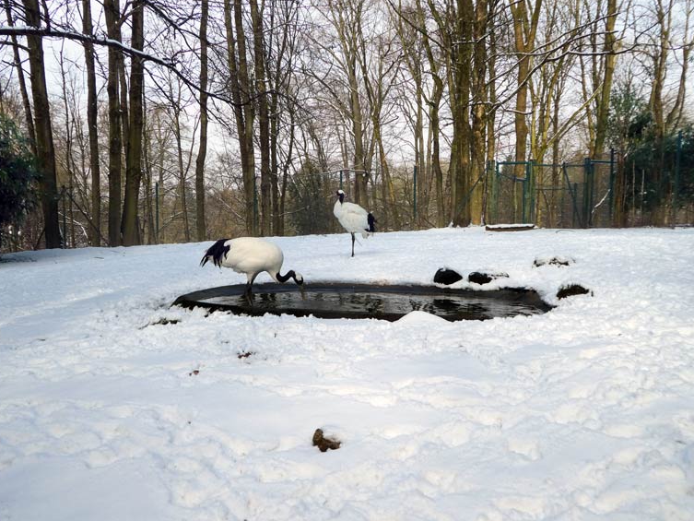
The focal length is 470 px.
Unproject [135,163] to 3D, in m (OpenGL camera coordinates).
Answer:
(-6.45, 2.96, -14.21)

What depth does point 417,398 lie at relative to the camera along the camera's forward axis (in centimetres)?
296

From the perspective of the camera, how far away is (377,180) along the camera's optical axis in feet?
92.7

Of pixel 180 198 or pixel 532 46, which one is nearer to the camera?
pixel 532 46

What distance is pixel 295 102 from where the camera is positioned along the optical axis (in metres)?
5.72

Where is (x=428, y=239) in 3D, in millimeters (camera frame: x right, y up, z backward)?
(2161, 563, -12397)

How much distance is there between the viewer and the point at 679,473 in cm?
199

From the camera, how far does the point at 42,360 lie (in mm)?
3936

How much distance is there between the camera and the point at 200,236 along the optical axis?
1772cm

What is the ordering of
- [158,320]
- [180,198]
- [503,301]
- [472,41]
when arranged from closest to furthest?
[158,320] → [503,301] → [472,41] → [180,198]

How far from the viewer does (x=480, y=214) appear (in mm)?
15896

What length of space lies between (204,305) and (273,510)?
14.1ft

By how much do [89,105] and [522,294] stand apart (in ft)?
57.4

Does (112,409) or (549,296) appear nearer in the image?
(112,409)

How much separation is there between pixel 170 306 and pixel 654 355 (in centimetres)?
536

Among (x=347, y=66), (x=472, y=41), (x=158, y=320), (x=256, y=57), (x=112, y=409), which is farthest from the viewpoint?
(x=347, y=66)

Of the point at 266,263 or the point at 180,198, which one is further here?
the point at 180,198

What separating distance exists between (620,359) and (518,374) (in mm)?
772

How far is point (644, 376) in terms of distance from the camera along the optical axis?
119 inches

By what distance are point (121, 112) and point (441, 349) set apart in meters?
14.3

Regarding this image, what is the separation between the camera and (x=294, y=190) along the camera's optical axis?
22446 mm

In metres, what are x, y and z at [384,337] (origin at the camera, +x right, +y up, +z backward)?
(0.35, -0.72, -4.36)

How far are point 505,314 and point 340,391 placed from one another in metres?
2.94
